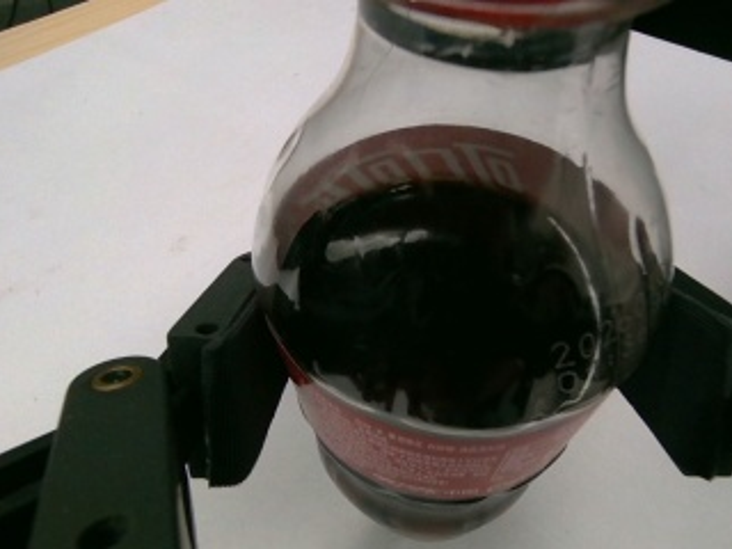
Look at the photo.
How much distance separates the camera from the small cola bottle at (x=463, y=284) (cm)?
Around 7 centimeters.
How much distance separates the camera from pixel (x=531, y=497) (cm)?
Around 17 centimeters.
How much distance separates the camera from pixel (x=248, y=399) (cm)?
Around 8 centimeters.
